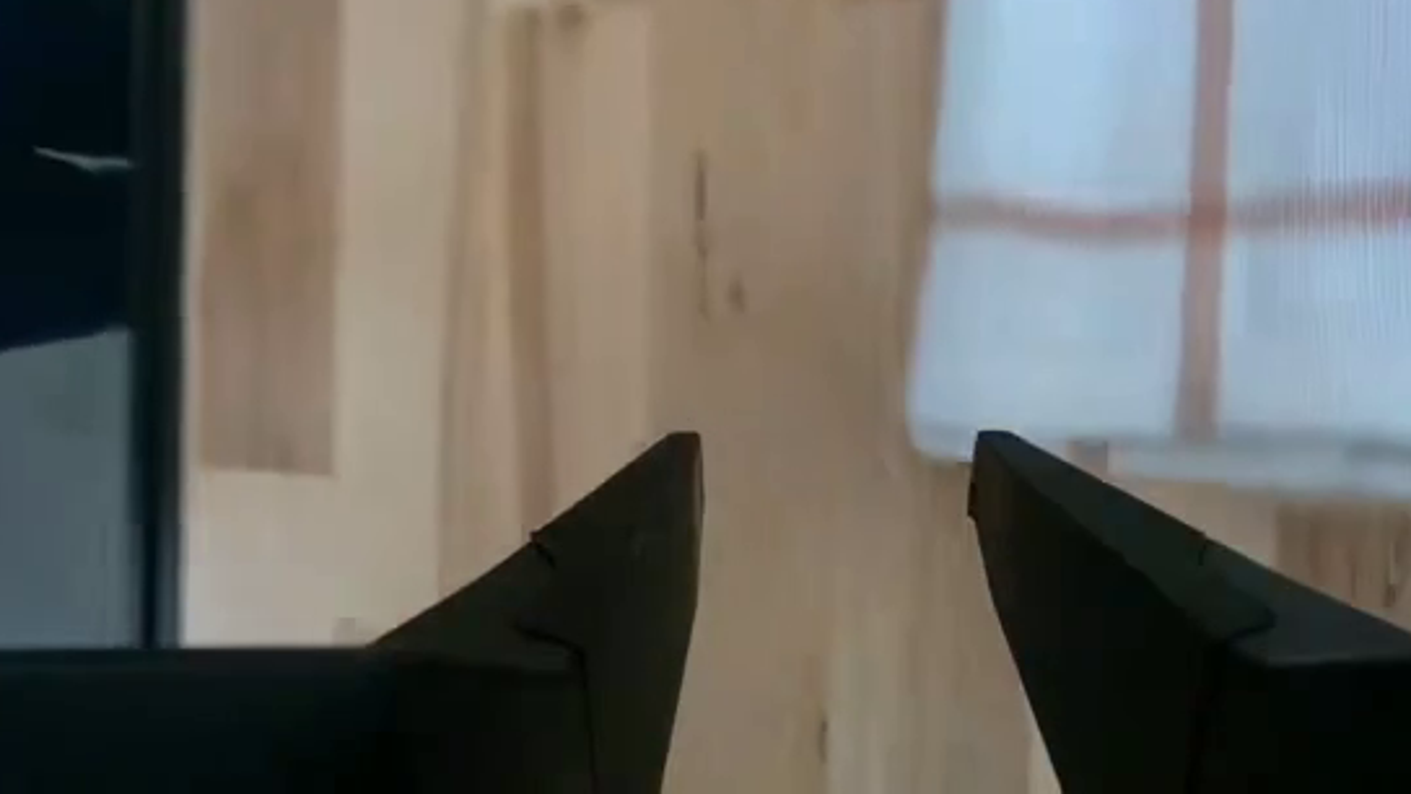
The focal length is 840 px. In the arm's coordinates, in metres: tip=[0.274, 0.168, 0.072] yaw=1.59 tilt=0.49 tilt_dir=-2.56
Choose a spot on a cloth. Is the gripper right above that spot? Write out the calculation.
Cloth: at (1264, 286)
Going straight down, the gripper lands at: (912, 431)
Error right in the picture ~ 0.071 m
Error up in the picture ~ 0.030 m
Picture right, in the arm's axes = (cos(yaw), sin(yaw)) = (cos(1.59), sin(1.59)) = (-0.019, 1.000)
Picture up, in the arm's axes = (-sin(yaw), cos(yaw)) = (-1.000, -0.019)
Move = error right * picture right + error up * picture up = 0.071 * (-0.019, 1.000) + 0.030 * (-1.000, -0.019) = (-0.031, 0.070) m
New position = tip + move = (0.274, 0.168) + (-0.031, 0.070) = (0.243, 0.238) m
Distance to move = sqrt((-0.031)**2 + 0.070**2) = 0.077 m
Lined up (within 0.02 m)? 0.077 >= 0.02, so no
